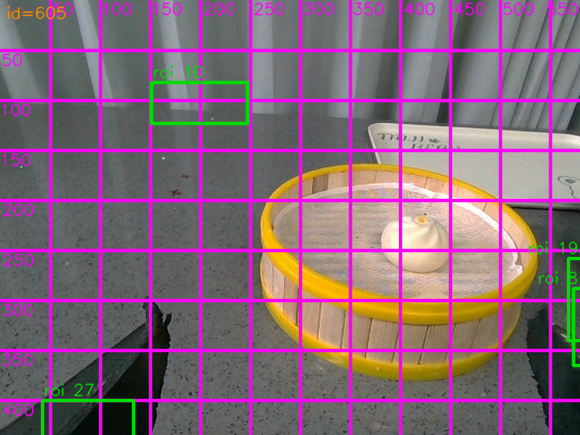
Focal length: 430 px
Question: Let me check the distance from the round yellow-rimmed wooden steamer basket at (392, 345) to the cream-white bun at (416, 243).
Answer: 9.7 centimetres

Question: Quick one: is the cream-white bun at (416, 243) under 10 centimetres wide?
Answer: yes

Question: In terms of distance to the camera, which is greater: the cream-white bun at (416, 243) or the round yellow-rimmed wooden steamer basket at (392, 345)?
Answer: the cream-white bun

